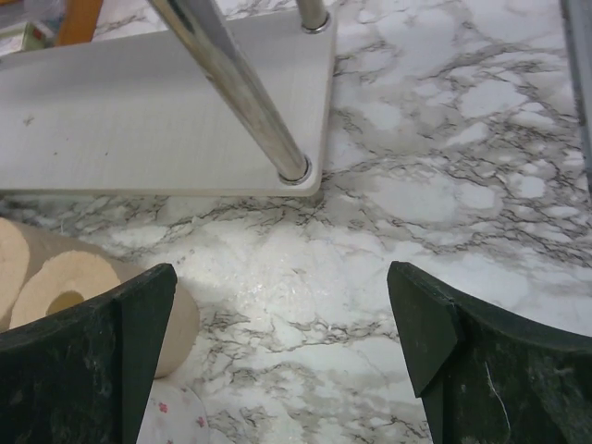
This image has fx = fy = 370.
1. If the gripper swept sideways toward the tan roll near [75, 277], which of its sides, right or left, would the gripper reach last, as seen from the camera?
left
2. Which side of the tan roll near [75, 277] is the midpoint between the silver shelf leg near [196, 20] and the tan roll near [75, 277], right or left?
right
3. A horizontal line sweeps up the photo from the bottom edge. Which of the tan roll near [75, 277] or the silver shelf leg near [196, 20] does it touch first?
the tan roll
